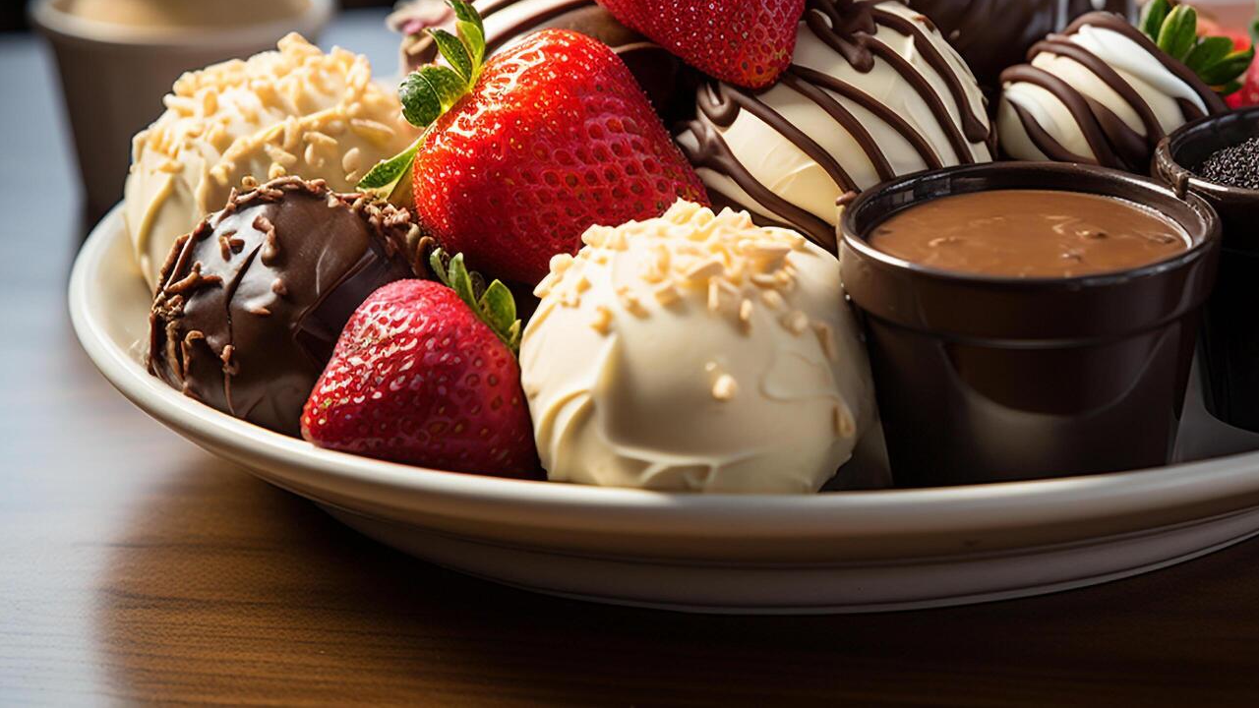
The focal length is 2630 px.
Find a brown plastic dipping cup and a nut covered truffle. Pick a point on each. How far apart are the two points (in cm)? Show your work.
Brown plastic dipping cup: pixel (1028, 338), depth ≈ 41.5 cm
Nut covered truffle: pixel (695, 359), depth ≈ 42.2 cm
Difference in the image plane ≈ 5.3 cm
Depth difference = 42.2 - 41.5 = 0.7 cm
Straight-line distance = sqrt(difference in the image plane^2 + depth difference^2) = sqrt(5.3^2 + 0.7^2) = 5.3 cm
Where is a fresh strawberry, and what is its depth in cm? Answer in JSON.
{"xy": [530, 148], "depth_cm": 46.5}
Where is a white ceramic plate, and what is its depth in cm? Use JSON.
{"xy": [908, 528], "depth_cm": 40.2}
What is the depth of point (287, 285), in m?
0.46
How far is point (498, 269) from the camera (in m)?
0.48
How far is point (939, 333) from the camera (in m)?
0.42
